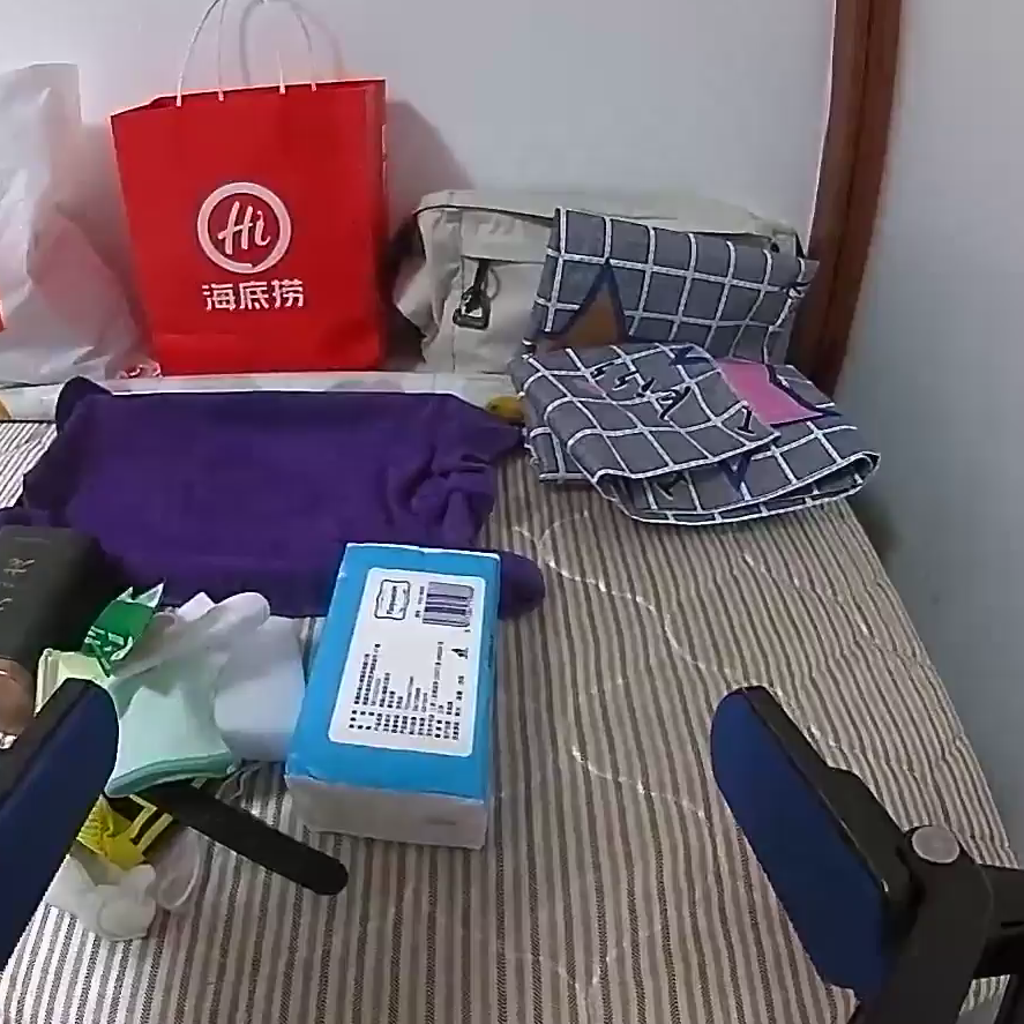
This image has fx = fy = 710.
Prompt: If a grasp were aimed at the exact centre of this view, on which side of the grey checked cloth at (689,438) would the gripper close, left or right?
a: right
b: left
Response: b

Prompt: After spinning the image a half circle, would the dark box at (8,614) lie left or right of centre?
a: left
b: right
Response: b

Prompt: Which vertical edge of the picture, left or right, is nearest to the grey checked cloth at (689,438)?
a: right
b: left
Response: a

